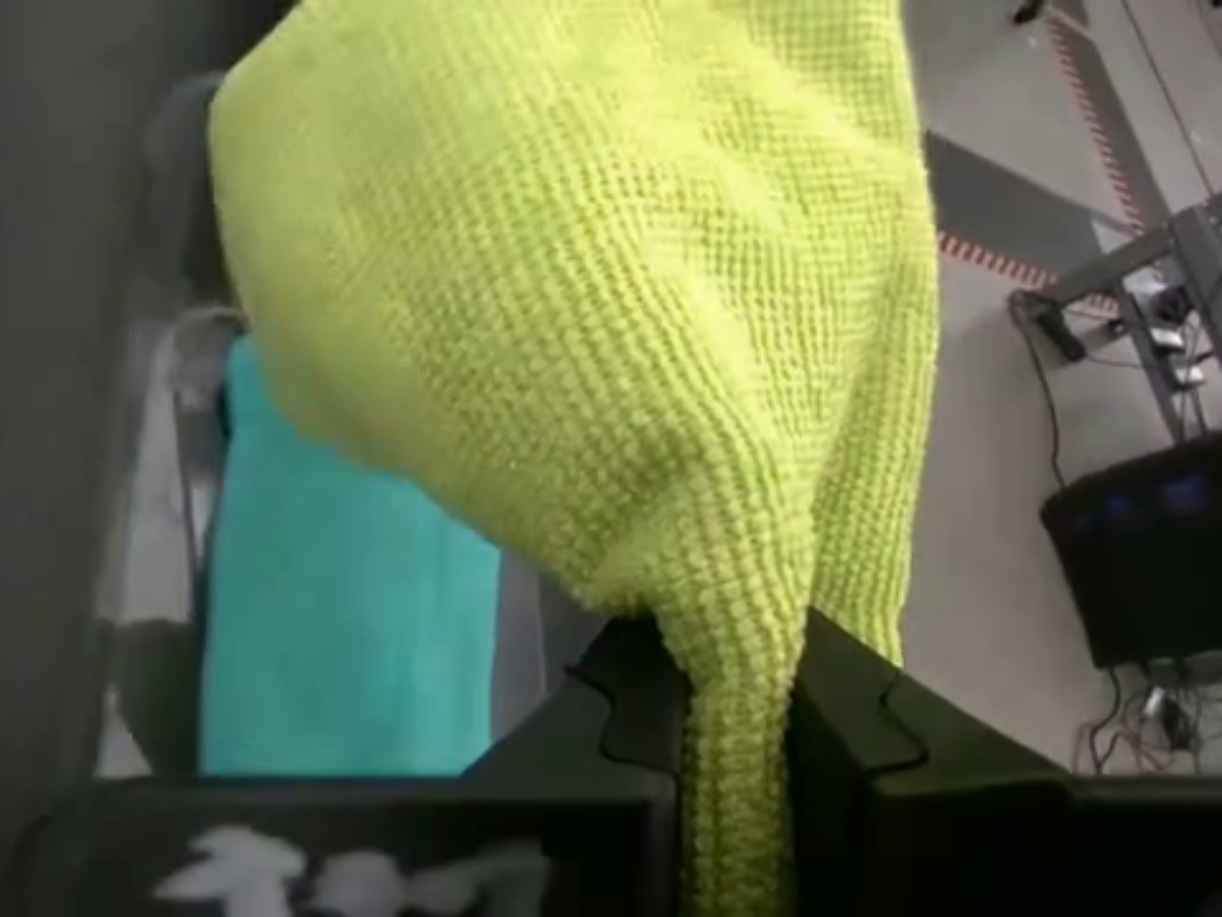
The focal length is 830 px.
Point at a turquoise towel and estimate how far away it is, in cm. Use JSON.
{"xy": [352, 584], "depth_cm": 23.6}
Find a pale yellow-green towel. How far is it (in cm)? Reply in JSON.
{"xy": [579, 207], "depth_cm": 9.1}
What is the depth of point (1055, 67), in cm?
338.8
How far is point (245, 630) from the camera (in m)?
0.239
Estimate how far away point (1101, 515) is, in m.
2.252
